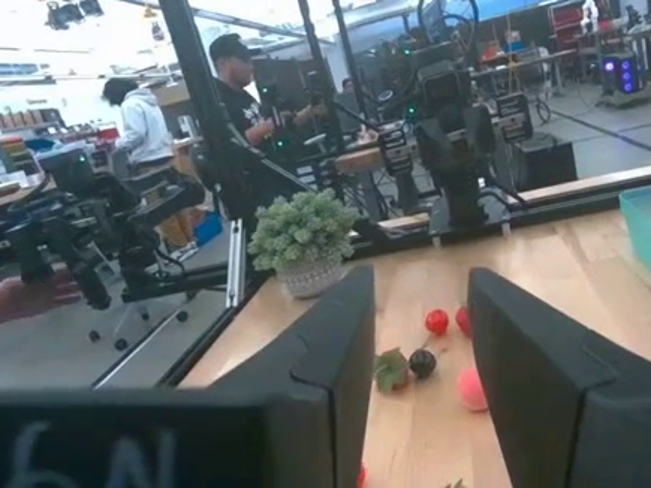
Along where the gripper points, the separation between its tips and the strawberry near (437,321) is 339 mm.
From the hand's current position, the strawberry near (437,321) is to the right.
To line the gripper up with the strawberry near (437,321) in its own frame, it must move 221 mm down.
